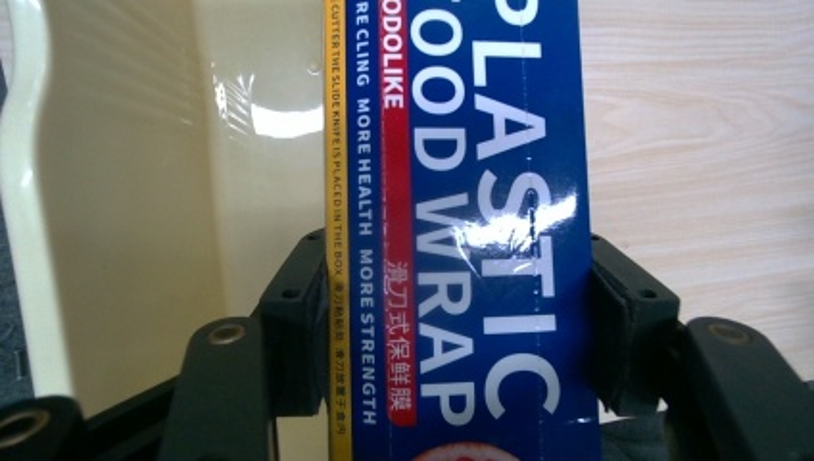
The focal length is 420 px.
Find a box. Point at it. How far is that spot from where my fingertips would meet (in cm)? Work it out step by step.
Where the fingertips would meet: pixel (445, 254), depth ≈ 11.2 cm
Box: pixel (459, 229), depth ≈ 8.3 cm
Forward = object depth − fingertip depth = 8.3 − 11.2 = -2.9 cm
Right of the fingertips ≈ 0.0 cm
Down from the fingertips ≈ -0.7 cm
Straight-line distance = √(forward² + right² + down²) = √((-2.9)² + 0.0² + (-0.7)²) = 3.0 cm
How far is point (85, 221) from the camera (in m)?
0.14
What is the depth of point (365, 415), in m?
0.08
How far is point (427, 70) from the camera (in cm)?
8.4
